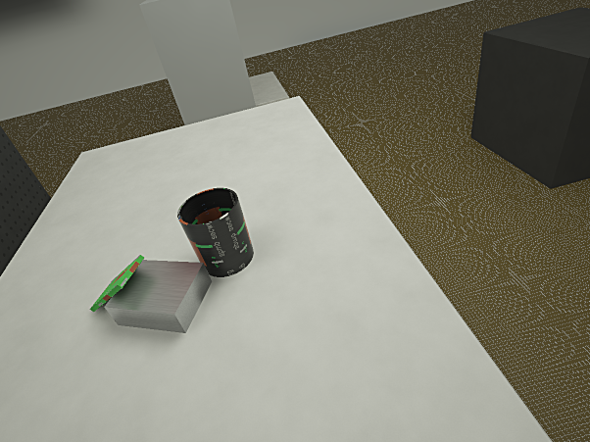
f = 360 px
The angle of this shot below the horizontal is 38 degrees.
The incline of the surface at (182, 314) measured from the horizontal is 90 degrees.
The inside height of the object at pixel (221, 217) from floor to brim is 8.2 centimeters.
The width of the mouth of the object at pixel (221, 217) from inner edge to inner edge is 7.2 centimeters.
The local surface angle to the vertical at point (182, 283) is 90 degrees.
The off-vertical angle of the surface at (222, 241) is 2 degrees.
